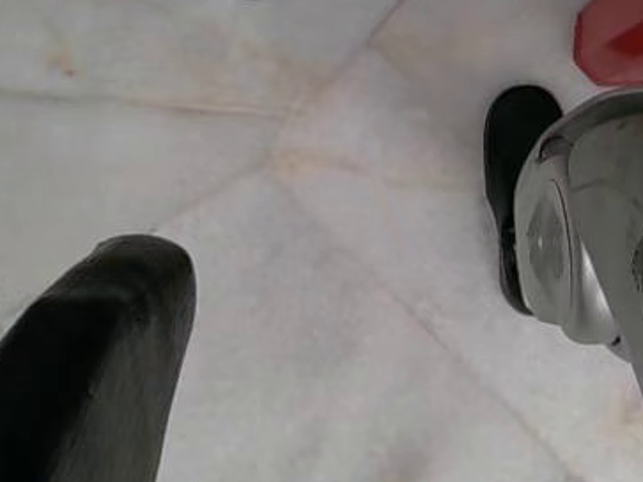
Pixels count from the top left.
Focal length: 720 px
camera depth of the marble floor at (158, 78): 0.636 meters
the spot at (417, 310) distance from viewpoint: 0.637 meters
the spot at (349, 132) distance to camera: 0.622 meters
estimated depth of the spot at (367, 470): 0.666 meters
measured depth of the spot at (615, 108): 0.353 meters
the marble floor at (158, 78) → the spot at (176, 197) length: 0.104 meters
